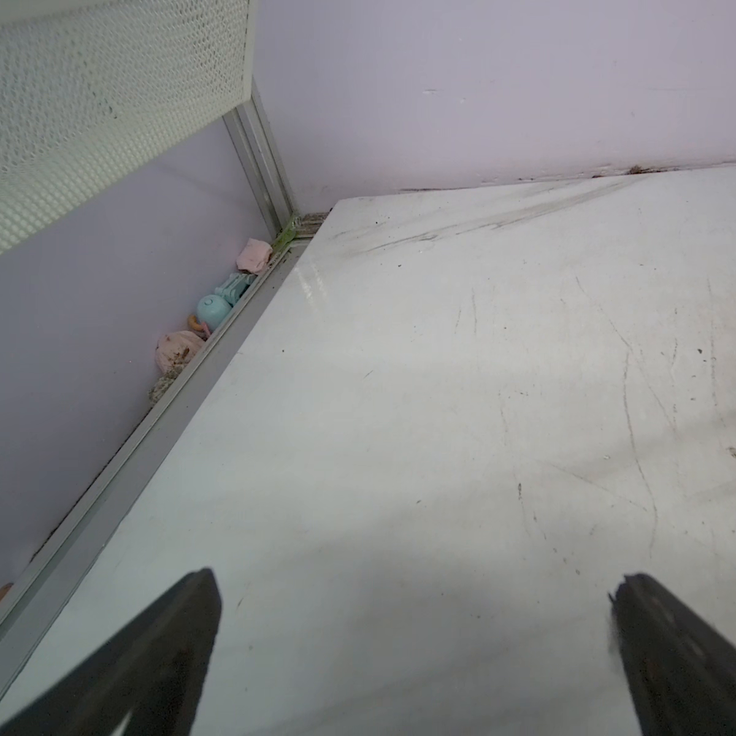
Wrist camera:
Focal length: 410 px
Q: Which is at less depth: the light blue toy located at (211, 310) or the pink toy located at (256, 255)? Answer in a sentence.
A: Of the pink toy located at (256, 255) and the light blue toy located at (211, 310), the one nearer the lens is the light blue toy.
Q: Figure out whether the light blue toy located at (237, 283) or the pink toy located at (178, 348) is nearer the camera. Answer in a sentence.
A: Weighing the pink toy located at (178, 348) against the light blue toy located at (237, 283) for camera distance, the nearer is the pink toy.
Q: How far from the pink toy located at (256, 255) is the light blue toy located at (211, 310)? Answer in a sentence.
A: Between the light blue toy located at (211, 310) and the pink toy located at (256, 255), the distance is 8.8 centimetres.
